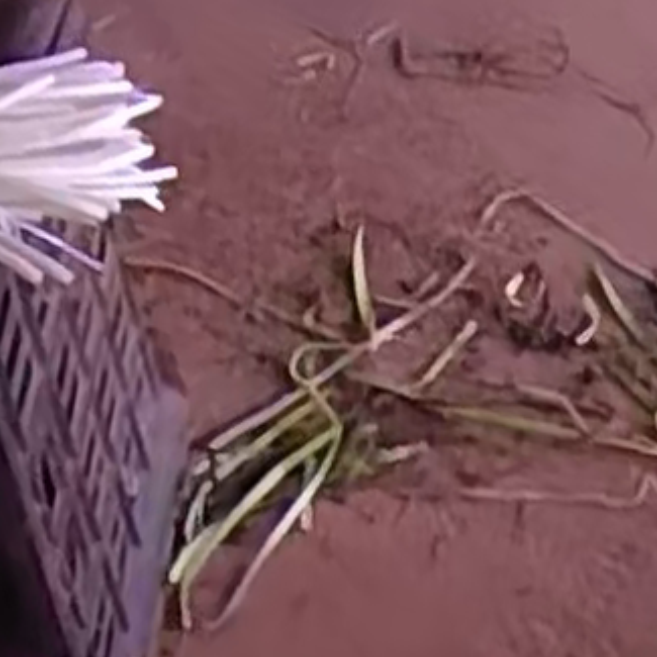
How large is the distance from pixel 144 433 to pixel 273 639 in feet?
0.475

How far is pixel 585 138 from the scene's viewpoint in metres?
1.182

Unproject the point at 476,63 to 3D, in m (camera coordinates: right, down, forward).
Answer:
(0.125, -0.224, 1.268)

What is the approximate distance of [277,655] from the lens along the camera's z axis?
0.895 m

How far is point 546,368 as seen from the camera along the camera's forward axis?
3.296ft

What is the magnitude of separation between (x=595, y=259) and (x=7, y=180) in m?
0.549

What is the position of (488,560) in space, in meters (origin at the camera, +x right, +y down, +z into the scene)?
(0.094, 0.136, 0.907)

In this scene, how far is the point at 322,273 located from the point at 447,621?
31.1 centimetres

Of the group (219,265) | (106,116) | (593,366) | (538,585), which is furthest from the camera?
(219,265)

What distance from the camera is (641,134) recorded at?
46.52 inches

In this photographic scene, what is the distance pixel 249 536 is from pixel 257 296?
8.42 inches

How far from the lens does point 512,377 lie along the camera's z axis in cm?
100.3

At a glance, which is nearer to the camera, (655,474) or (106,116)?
(106,116)

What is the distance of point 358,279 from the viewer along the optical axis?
109.3cm

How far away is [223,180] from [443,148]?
178 millimetres

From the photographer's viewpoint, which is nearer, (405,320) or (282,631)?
(282,631)

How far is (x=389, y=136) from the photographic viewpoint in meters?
1.234

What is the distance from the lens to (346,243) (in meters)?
1.131

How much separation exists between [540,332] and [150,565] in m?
0.306

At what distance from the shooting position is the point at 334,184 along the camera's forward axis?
118.5 centimetres

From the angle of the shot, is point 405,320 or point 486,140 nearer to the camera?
point 405,320

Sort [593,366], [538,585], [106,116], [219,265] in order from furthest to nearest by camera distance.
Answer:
1. [219,265]
2. [593,366]
3. [538,585]
4. [106,116]

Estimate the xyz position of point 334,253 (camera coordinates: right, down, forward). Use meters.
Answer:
(0.005, -0.056, 1.130)
